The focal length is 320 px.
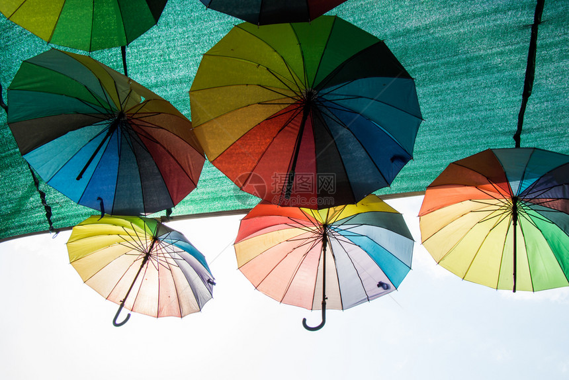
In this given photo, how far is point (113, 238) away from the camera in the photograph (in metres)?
3.36

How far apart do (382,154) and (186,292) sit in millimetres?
2435

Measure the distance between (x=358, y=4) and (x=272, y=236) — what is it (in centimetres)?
223

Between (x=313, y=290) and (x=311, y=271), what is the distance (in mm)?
185

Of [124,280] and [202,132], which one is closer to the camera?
[202,132]

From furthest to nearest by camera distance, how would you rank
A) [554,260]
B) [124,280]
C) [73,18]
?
[124,280], [554,260], [73,18]

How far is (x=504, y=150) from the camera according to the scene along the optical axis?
100 inches

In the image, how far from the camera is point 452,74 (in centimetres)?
294

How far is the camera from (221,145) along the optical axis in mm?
2480

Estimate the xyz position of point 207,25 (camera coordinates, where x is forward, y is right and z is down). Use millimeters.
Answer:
(2855, -687, -1466)

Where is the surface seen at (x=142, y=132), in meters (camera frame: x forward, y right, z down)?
(2.67, -1.18, -0.48)

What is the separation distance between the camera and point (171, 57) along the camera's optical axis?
296 centimetres

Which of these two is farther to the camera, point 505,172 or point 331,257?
point 331,257

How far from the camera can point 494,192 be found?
281cm

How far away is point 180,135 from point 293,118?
0.95 meters

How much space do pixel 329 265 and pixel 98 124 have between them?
8.09 feet

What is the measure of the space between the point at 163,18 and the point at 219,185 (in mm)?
1691

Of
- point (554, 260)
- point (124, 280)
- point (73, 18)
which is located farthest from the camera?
point (124, 280)

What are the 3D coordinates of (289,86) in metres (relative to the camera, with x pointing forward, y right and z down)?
(2.43, 0.04, -0.79)

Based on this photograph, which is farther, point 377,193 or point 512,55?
point 377,193

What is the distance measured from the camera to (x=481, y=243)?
3.04 meters

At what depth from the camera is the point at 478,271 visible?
9.86 feet

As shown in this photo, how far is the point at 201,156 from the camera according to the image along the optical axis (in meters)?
2.72
